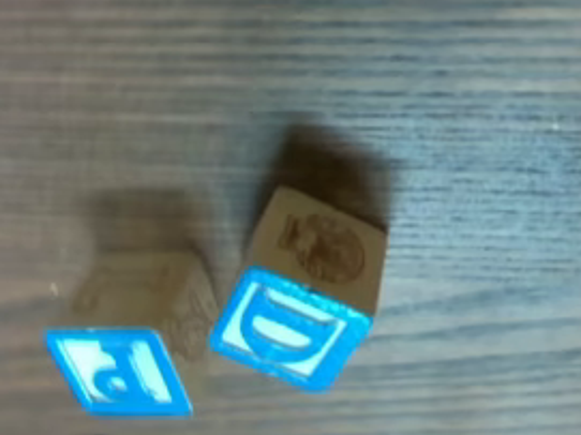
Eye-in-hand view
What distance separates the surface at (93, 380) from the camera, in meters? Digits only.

0.180

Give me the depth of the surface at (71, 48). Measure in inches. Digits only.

6.3

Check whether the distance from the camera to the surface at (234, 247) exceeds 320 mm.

No

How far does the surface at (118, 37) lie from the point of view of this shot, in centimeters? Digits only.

15.6

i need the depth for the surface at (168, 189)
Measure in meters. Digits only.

0.178

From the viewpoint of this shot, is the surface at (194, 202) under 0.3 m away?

Yes

